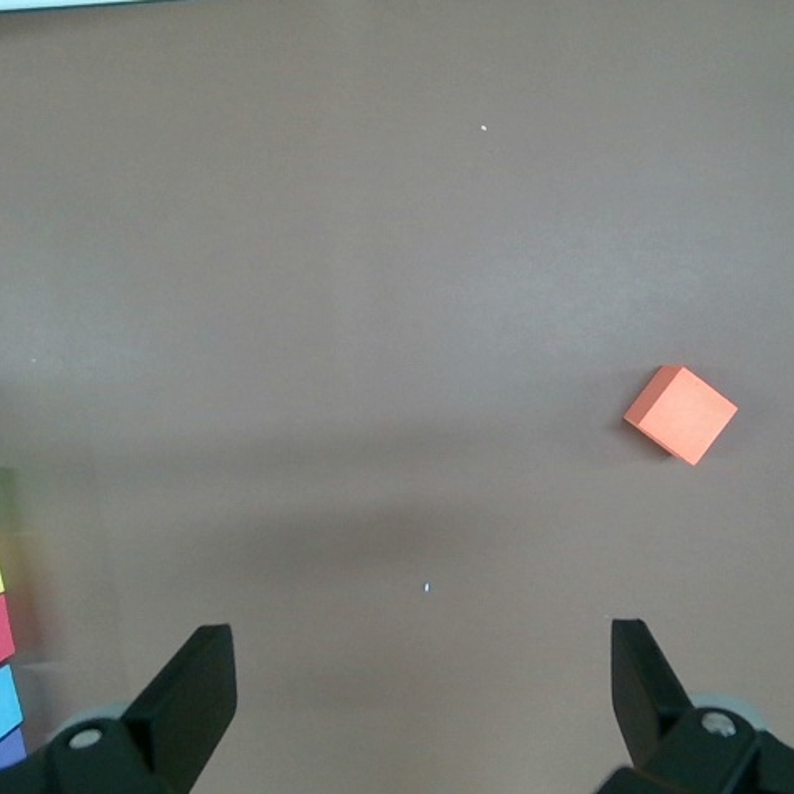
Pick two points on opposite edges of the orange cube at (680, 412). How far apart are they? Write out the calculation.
True span ≈ 6.3 cm
Edge pixels: (657, 443), (703, 382)
Span in the image = sqrt((703 - 657)^2 + (443 - 382)^2) = 76 px
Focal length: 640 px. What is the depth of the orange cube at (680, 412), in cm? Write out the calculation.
Depth = focal length * true span / span in the image = 640 * 6.3 / 76 = 53.1 cm
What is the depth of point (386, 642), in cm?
61.3
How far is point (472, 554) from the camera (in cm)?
60.5
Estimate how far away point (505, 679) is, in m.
0.61
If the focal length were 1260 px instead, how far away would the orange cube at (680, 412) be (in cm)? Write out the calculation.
Depth = focal length * true span / span in the image = 1260 * 6.3 / 76 = 104.4 cm
